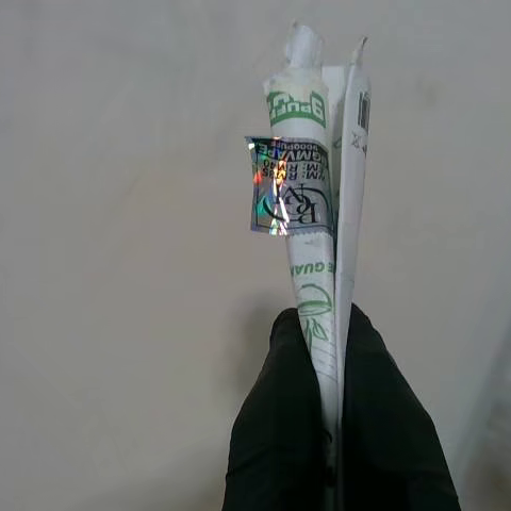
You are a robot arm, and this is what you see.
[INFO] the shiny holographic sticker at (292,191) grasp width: 1.5 cm
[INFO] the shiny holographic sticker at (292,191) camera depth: 8.3 cm
